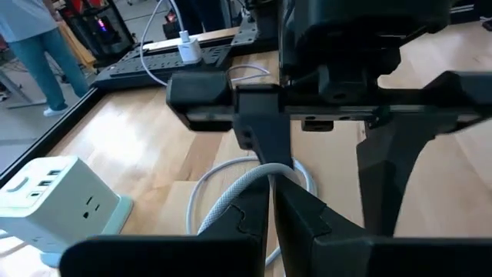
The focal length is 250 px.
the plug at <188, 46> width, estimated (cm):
3.7
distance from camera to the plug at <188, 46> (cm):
43.9
